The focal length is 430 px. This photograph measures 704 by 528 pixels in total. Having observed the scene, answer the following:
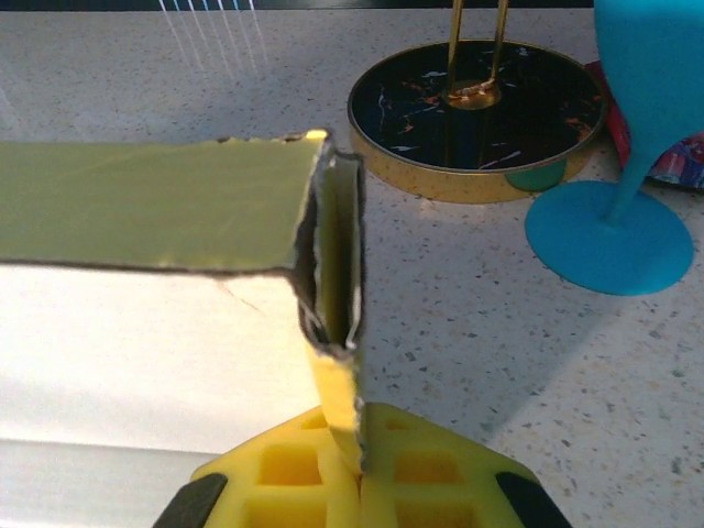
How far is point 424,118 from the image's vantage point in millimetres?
255

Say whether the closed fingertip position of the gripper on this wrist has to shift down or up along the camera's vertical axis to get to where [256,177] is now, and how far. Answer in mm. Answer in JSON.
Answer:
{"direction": "up", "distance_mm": 46}

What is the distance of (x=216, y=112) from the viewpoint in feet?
1.07

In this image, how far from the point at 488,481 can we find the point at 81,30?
0.59 m

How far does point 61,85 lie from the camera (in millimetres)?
387

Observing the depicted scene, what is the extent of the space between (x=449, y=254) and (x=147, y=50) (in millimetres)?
380

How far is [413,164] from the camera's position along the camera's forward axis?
0.754ft

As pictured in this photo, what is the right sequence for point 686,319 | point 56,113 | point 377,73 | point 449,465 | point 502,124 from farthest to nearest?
point 56,113, point 377,73, point 502,124, point 686,319, point 449,465

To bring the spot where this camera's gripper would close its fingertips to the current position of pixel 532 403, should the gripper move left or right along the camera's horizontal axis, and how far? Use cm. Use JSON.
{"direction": "right", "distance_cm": 6.7}

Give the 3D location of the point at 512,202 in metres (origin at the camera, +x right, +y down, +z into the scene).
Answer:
(0.086, -0.035, 0.232)

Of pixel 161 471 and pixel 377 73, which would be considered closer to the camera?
pixel 161 471

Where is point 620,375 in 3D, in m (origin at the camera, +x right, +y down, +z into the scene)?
(0.105, 0.042, 0.167)

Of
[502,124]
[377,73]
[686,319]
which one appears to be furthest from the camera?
[377,73]

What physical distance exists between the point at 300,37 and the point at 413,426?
40.1cm

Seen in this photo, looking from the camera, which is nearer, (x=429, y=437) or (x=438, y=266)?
(x=429, y=437)

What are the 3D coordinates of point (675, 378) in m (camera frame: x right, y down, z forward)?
(0.124, 0.043, 0.164)

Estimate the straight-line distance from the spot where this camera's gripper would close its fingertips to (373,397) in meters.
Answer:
0.08

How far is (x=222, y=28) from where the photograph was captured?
0.43 m

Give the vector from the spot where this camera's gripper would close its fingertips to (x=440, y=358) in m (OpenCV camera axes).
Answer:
(0.035, 0.003, 0.087)

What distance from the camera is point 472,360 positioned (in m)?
0.18

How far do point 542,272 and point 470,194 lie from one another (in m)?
0.06

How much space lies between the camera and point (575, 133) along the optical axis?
0.757 feet

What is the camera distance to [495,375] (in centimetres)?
17.3

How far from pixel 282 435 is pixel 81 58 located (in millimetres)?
489

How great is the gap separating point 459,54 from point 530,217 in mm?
148

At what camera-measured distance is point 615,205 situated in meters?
0.20

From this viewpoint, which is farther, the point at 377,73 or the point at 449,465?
the point at 377,73
